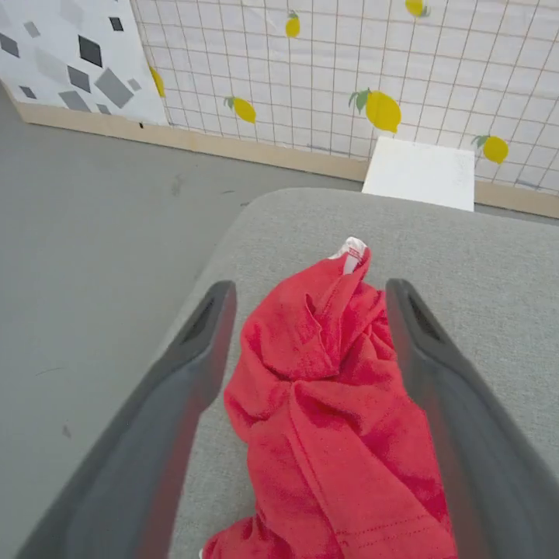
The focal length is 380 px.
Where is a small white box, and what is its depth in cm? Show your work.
Position in the image: (419, 172)
Endpoints: (370, 163), (474, 181)
Span in the image = sqrt((474 - 370)**2 + (181 - 163)**2) = 106 px
Physical span ~ 21.7 cm
Depth = focal length * physical span / span in the image = 380 * 21.7 / 106 = 77.8 cm
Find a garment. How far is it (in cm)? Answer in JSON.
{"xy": [329, 420], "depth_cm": 19.8}
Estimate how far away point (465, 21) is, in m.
0.662
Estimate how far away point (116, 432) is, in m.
0.065
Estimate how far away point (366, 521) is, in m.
0.179
